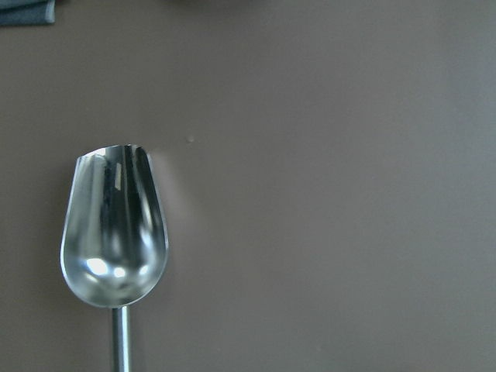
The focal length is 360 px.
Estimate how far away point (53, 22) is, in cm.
35.2
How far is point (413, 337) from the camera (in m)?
0.331
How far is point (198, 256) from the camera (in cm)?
34.7
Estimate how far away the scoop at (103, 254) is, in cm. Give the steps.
Real size ~ 9.5 cm
Edge pixels: (61, 248), (165, 264)
Size in the image = sqrt((165 - 61)**2 + (264 - 248)**2) = 105 px
Depth = focal length * real size / size in the image = 360 * 9.5 / 105 = 32.6 cm
